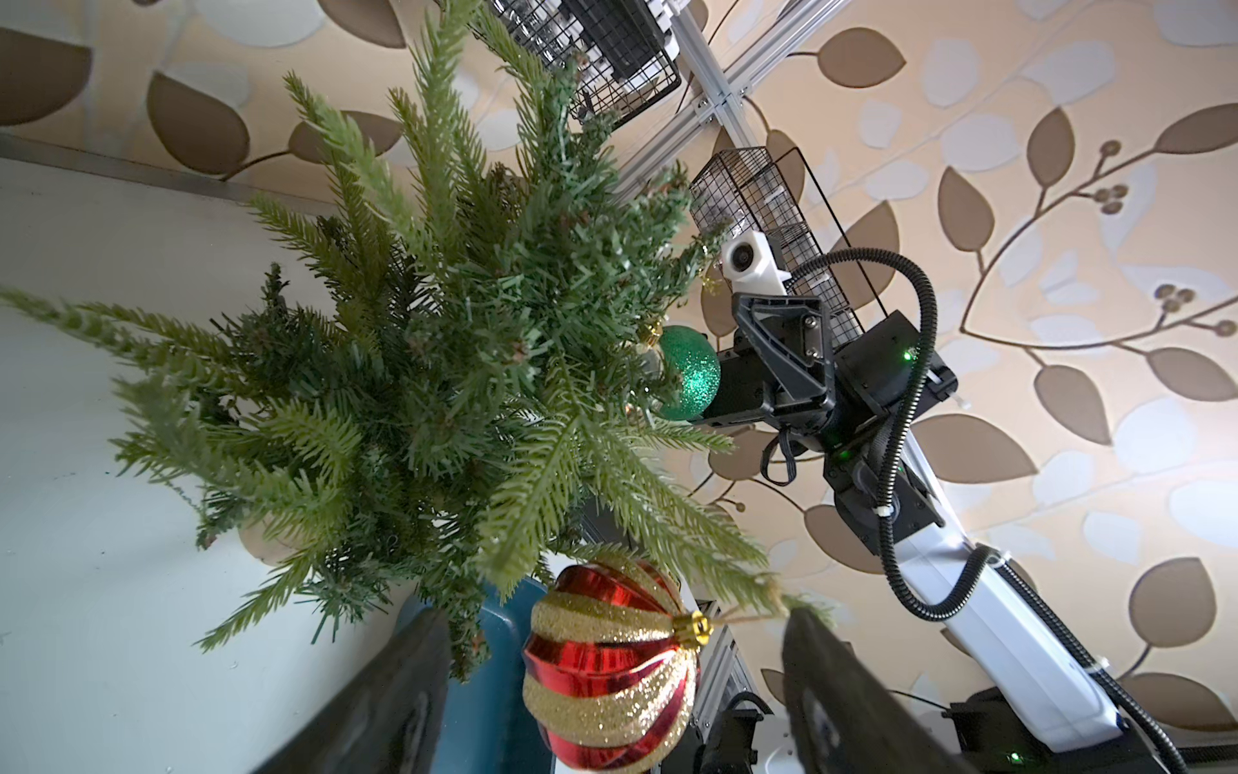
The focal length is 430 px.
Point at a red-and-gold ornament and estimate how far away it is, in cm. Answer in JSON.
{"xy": [612, 659], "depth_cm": 15.5}
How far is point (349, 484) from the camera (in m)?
0.19
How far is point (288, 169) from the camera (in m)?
0.46
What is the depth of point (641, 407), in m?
0.19
